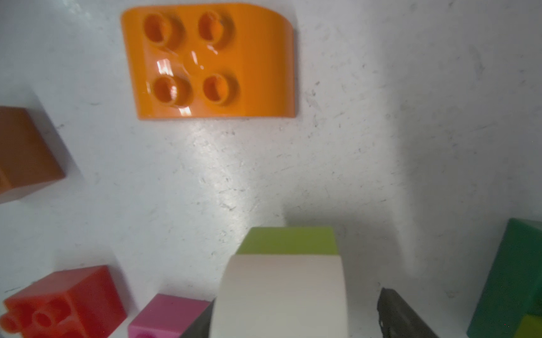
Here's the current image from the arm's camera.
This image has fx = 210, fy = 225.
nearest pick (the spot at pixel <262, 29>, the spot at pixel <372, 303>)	the spot at pixel <262, 29>
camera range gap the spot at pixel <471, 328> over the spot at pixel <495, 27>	0.02 metres
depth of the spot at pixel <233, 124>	0.09 metres
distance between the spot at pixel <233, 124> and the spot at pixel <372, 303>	0.11 metres
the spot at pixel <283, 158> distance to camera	0.09 metres
